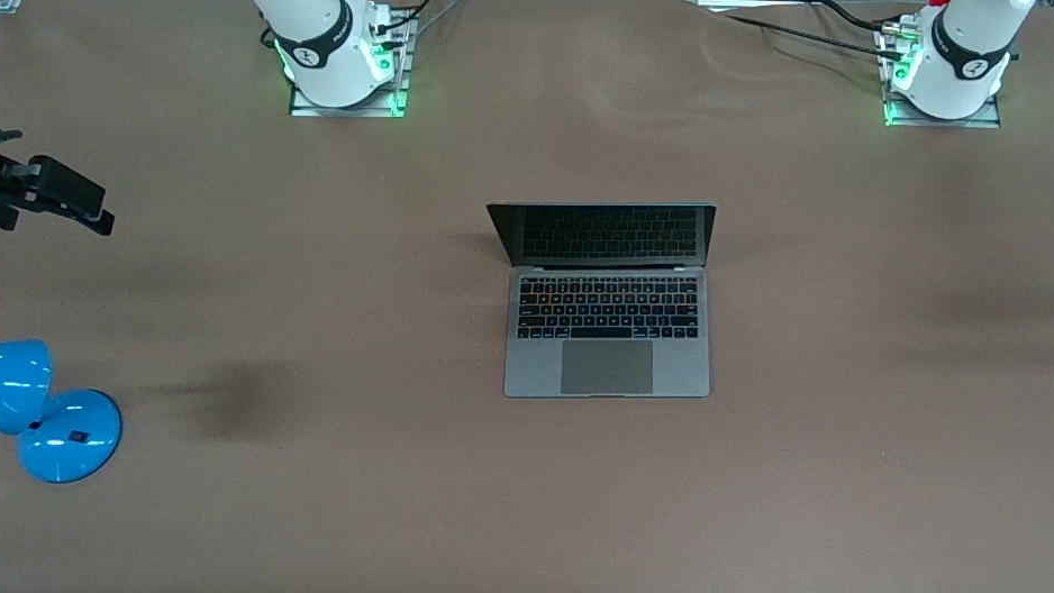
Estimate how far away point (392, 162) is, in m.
1.226
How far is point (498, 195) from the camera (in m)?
1.208
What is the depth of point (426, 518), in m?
1.035
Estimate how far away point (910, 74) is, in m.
1.231
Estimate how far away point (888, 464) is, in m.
1.062
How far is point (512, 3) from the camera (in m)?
1.321
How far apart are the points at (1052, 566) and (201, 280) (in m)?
1.337
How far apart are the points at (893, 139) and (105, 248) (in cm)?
130.0
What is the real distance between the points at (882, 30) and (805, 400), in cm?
69.8
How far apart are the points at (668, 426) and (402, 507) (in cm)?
39.6
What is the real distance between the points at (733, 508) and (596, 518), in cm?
19.5
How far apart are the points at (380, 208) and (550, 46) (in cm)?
41.3
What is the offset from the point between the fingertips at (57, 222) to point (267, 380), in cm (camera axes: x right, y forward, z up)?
-1.3, 41.6, -15.4
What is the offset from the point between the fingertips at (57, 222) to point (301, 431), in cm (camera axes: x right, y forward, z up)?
4.8, 39.4, -22.9
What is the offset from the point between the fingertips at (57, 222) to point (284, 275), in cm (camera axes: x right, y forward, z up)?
-1.4, 47.2, 1.1
